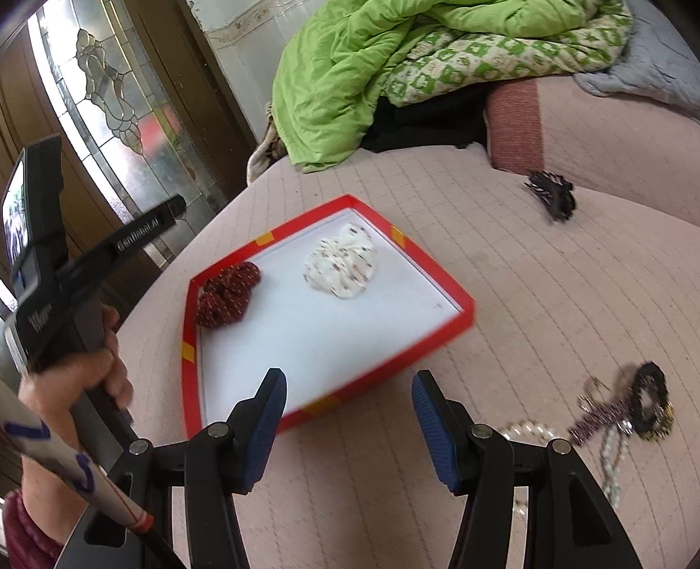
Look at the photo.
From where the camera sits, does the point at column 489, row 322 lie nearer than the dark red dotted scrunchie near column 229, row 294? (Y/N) Y
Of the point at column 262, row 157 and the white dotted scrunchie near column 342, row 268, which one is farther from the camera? point at column 262, row 157
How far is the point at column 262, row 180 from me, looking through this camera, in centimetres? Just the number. 61.1
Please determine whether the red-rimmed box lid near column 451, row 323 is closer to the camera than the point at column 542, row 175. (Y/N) Y
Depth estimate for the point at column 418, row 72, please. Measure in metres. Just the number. 0.412
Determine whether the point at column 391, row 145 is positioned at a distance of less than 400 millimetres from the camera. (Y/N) N
